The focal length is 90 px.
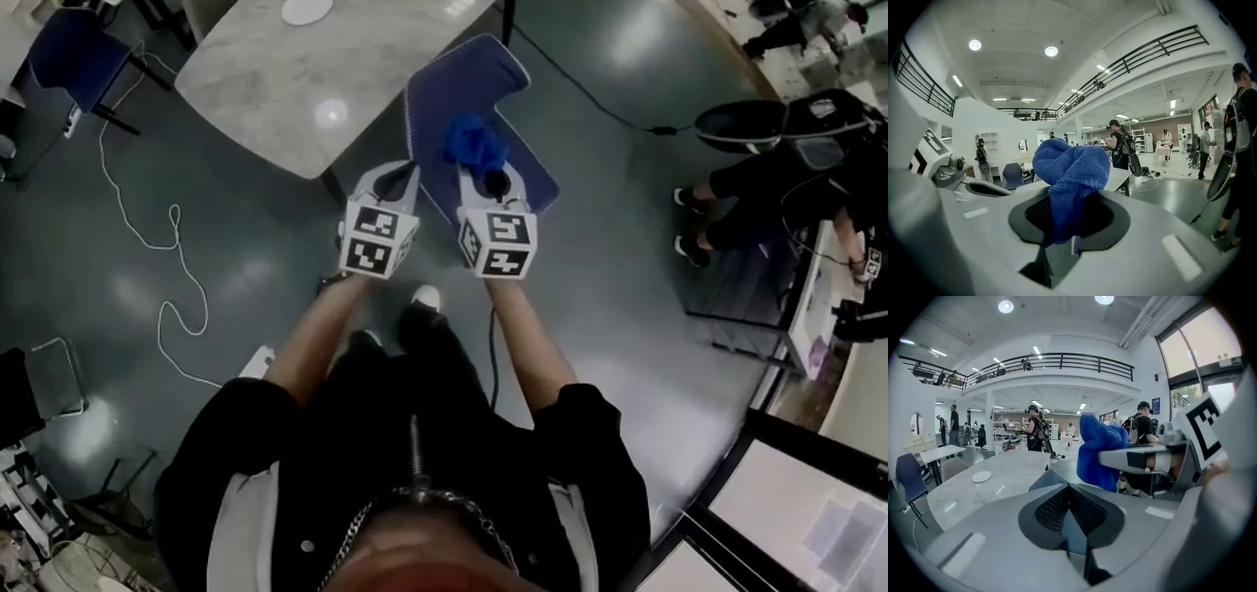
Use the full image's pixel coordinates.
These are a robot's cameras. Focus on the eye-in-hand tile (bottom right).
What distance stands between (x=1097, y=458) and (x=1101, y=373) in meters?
3.333

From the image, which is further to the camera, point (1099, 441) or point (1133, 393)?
point (1133, 393)

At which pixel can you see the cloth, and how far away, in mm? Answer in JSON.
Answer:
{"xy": [1098, 452], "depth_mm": 126}

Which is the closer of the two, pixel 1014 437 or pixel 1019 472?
pixel 1019 472

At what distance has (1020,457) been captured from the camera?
0.884 meters

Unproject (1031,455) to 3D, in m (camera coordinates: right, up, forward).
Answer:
(-0.459, -0.155, 0.976)

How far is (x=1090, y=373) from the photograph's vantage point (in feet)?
6.876

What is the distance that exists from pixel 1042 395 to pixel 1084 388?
2364mm

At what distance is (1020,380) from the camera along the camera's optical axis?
2.167m

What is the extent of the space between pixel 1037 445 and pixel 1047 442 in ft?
0.714

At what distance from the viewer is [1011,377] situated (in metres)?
2.066

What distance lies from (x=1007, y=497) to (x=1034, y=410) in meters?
1.591

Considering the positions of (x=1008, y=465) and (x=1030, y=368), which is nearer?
(x=1008, y=465)

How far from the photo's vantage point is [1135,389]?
2219 mm

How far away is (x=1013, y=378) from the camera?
210.6 cm

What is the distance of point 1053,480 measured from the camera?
546 millimetres

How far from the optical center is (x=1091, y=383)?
2222 millimetres

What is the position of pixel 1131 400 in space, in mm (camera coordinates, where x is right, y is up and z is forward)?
(2306, 1581, 2686)
